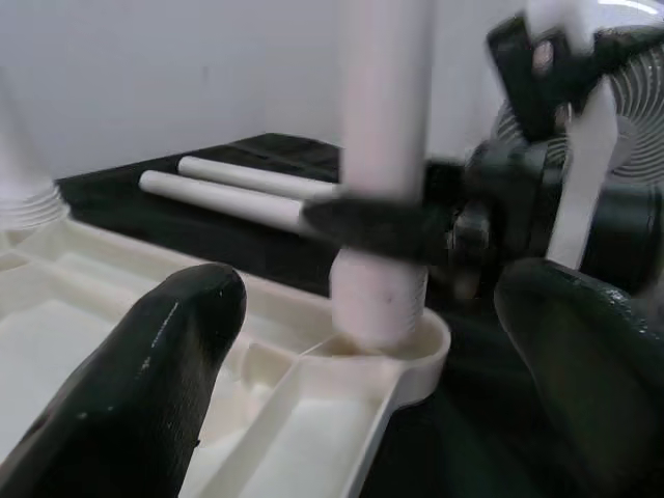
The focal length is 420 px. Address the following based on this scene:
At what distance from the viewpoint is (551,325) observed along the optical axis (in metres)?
0.081

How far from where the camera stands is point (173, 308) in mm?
70

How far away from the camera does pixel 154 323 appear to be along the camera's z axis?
6.7 centimetres

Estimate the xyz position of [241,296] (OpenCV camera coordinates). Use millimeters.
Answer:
(-21, 11, 96)

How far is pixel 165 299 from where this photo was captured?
7.3 centimetres

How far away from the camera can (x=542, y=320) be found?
0.273 ft

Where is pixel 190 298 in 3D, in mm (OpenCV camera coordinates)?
(-25, 9, 75)

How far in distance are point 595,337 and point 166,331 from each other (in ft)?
0.229

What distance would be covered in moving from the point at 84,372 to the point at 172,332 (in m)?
0.013

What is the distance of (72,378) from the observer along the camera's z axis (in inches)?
2.45

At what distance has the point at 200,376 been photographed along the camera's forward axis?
7.5cm

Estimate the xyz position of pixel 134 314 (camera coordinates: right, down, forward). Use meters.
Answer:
(-0.034, 0.011, 0.071)

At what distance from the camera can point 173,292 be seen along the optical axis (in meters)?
0.076

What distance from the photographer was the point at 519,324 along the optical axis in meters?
0.090
